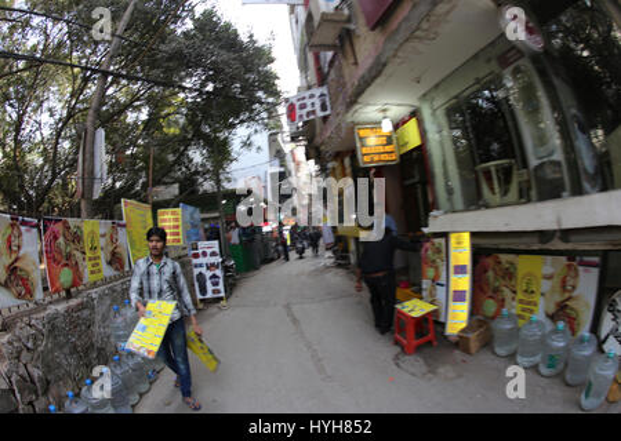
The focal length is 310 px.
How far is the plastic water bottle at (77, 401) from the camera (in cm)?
302.5
